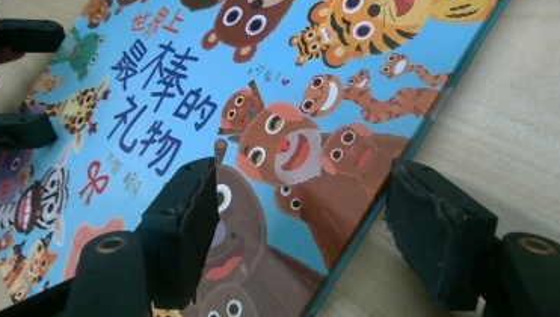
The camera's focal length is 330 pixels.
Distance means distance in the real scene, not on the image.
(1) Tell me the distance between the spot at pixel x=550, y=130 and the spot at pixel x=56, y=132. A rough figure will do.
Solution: 24 centimeters
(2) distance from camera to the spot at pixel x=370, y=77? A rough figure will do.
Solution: 10 centimeters
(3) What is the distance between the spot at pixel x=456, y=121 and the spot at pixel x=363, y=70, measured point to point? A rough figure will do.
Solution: 3 centimeters
